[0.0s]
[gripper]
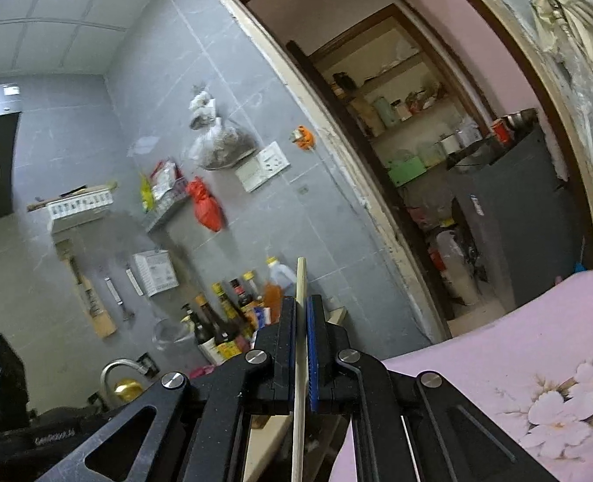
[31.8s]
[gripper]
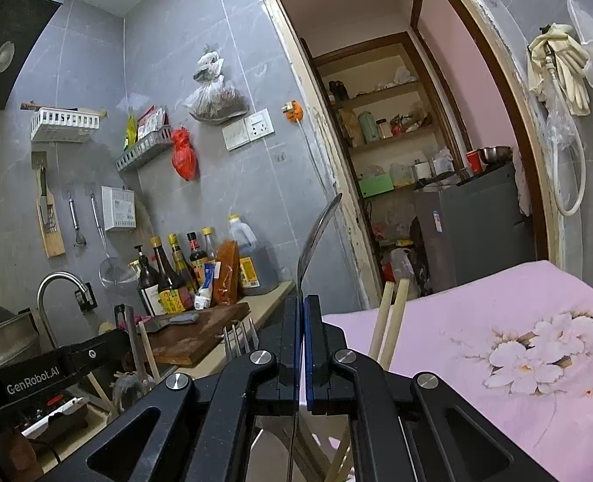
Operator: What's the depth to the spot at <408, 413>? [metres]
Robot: 0.063
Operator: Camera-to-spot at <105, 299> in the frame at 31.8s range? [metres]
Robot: 0.704
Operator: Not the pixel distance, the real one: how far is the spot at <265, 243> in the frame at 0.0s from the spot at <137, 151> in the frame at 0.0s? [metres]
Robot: 0.744
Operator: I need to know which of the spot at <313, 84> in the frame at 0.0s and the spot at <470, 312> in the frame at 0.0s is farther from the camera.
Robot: spot at <470, 312> in the frame at 0.0s
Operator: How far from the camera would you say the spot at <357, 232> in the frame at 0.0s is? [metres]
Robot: 0.751
